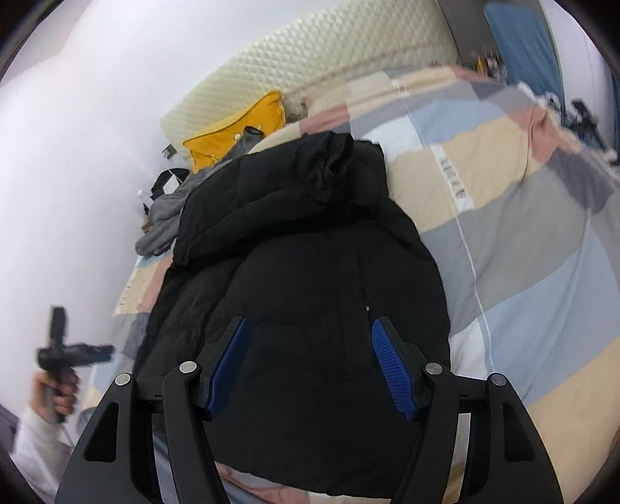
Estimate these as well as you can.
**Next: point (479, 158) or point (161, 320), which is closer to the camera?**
point (479, 158)

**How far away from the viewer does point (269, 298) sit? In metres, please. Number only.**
0.28

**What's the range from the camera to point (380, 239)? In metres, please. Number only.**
0.30

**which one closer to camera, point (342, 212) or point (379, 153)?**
point (342, 212)

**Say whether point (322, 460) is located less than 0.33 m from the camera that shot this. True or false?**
True

